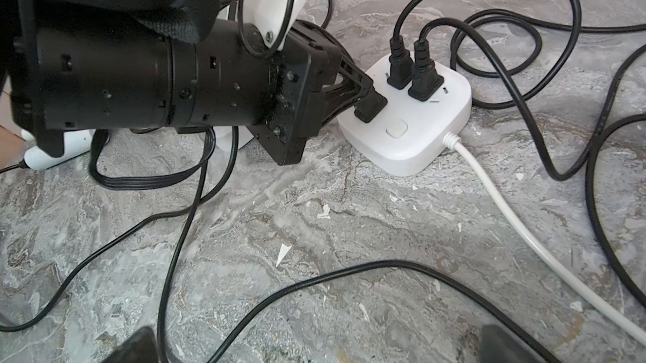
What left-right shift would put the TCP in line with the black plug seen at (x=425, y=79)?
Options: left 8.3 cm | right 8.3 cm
right 8.3 cm
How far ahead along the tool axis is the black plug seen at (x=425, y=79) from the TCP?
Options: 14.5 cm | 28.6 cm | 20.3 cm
20.3 cm
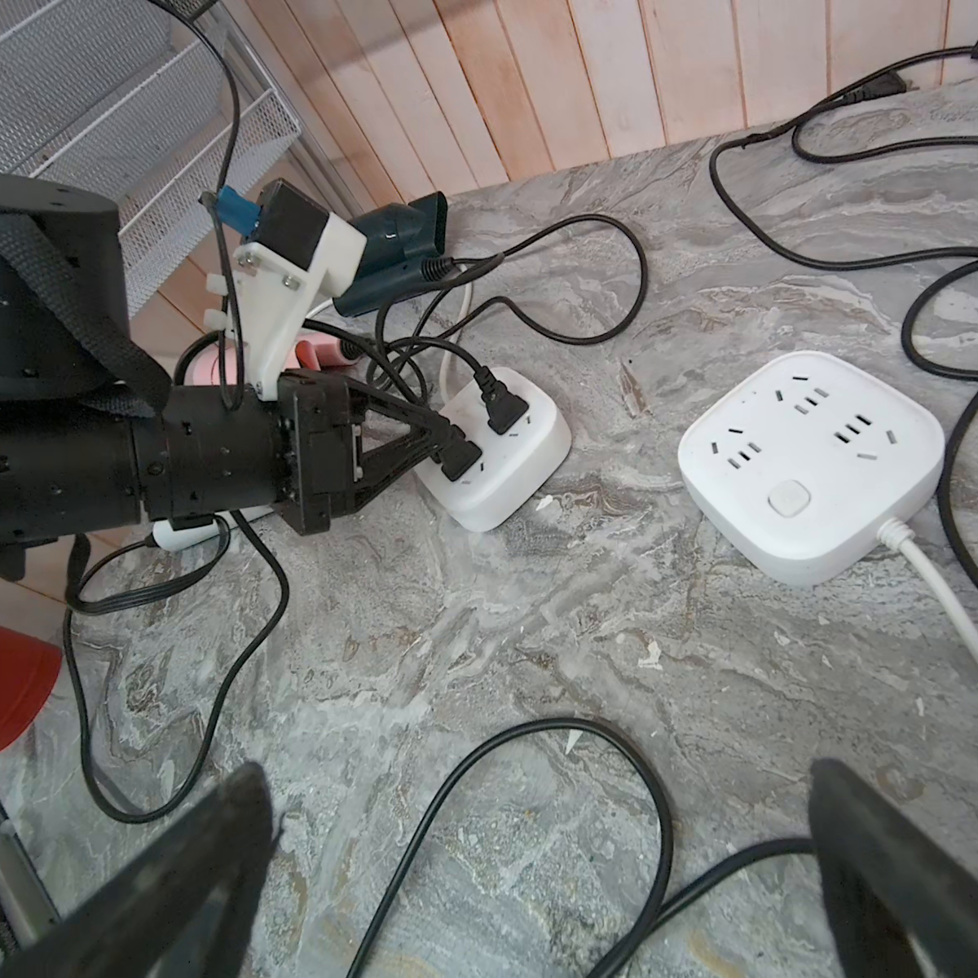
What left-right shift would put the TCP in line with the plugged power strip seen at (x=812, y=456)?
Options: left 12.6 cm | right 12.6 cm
right 12.6 cm
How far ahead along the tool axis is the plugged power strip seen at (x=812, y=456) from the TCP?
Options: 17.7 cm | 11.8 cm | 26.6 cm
17.7 cm
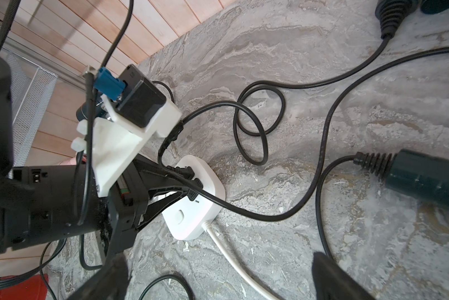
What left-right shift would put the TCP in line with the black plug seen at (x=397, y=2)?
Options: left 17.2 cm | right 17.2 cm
right 17.2 cm
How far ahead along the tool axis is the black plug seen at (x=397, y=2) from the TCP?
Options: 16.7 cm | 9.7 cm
16.7 cm
